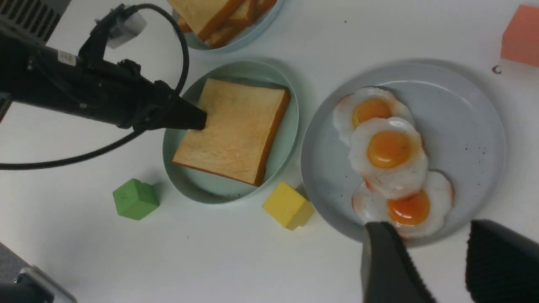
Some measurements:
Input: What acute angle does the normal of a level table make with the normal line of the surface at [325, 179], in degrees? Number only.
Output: 9
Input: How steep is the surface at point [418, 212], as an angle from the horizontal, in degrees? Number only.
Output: 11
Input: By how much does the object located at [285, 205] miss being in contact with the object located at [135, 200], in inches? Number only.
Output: 6.5
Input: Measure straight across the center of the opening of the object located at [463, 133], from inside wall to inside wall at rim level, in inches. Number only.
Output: 7.0
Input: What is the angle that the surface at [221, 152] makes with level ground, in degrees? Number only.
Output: 1
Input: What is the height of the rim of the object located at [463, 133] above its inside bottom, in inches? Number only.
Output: 0.6
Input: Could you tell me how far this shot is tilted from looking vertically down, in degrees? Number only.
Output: 34
